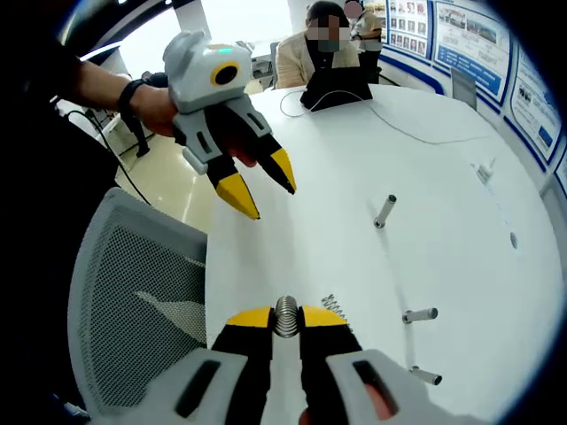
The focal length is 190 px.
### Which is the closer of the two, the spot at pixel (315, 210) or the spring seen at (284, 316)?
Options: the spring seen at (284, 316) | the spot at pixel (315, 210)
the spring seen at (284, 316)

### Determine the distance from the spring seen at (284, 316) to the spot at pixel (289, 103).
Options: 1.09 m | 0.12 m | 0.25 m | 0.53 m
0.53 m

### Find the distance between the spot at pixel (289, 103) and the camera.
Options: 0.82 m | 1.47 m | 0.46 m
0.46 m

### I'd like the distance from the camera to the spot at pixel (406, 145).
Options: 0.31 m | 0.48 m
0.31 m

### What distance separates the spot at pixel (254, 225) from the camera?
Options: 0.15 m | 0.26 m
0.26 m

